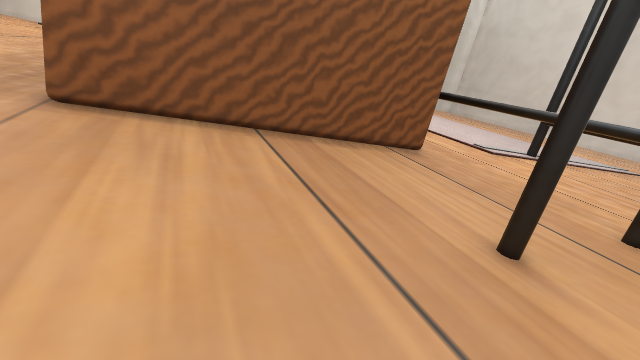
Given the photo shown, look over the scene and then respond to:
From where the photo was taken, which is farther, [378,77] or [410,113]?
[410,113]

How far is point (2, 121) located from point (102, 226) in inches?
13.07

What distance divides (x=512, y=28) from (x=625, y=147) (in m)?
2.97

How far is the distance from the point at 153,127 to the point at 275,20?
334 mm

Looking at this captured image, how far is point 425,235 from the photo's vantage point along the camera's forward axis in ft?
1.25

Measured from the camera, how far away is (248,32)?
0.64 meters

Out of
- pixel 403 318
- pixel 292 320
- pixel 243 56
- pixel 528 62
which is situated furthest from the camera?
pixel 528 62

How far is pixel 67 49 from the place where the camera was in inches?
21.33

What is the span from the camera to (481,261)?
0.35m

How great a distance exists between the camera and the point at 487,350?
0.715ft

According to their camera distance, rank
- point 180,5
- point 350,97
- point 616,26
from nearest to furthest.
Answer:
point 616,26, point 180,5, point 350,97

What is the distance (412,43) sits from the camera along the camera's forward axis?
2.643 ft

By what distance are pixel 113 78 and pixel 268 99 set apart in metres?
0.30

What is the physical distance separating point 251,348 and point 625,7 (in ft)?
1.40

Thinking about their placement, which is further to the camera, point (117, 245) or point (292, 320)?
point (117, 245)

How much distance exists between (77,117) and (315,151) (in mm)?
425

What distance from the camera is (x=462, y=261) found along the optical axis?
13.24 inches

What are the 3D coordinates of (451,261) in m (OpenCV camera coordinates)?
(0.141, 0.087, 0.331)

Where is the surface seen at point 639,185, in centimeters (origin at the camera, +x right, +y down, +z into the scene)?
(150.7, 2.6, 145.7)

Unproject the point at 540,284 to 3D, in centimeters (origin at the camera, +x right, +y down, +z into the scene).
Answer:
(23.3, 11.0, 32.6)

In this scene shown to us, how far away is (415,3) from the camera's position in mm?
767

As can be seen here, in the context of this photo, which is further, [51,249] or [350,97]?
[350,97]

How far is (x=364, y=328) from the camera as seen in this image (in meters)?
0.21
